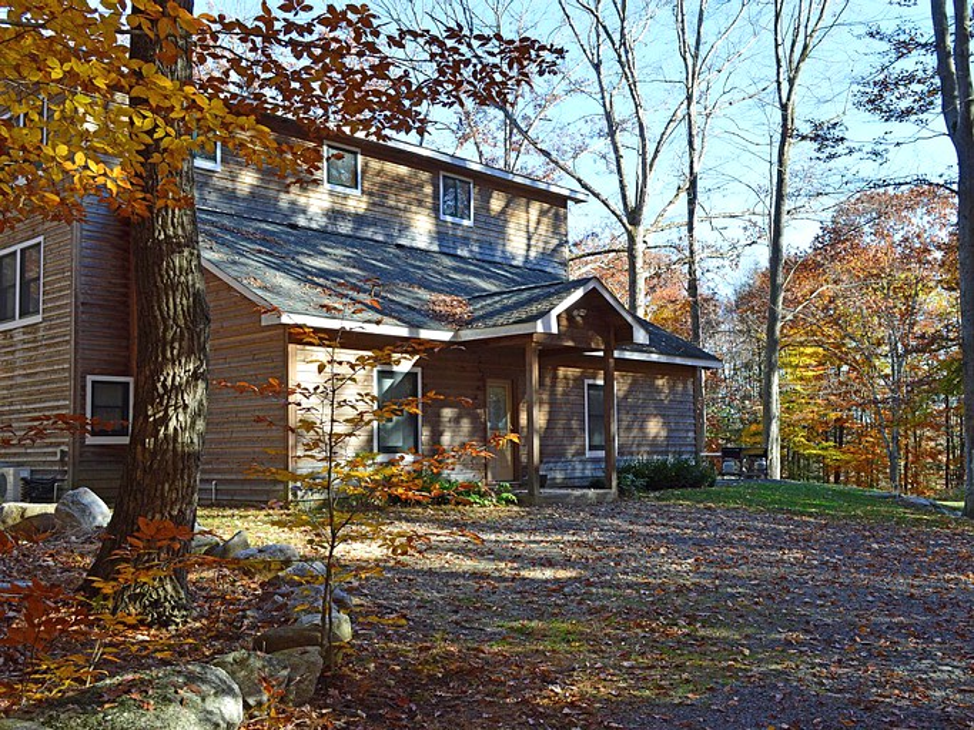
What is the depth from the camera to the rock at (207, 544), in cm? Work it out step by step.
Edges: (190, 543), (221, 543)
Physical size parallel to the image plane ≈ 29.7 cm
Size in the image = 221 - 190 = 31 px
Focal length ≈ 880 px
Depth = focal length · physical size / size in the image = 880 · 29.7 / 31 = 843.1 cm
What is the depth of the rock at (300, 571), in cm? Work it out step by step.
Edges: (279, 574), (325, 573)
Physical size parallel to the image plane ≈ 36.3 cm
Size in the image = √((325 - 279)² + (574 - 573)²) = 46 px
Depth = focal length · physical size / size in the image = 880 · 36.3 / 46 = 694.4 cm
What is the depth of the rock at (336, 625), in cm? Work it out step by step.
Edges: (301, 614), (352, 638)
Physical size parallel to the image plane ≈ 36.3 cm
Size in the image = √((352 - 301)² + (638 - 614)²) = 56 px
Depth = focal length · physical size / size in the image = 880 · 36.3 / 56 = 570.4 cm
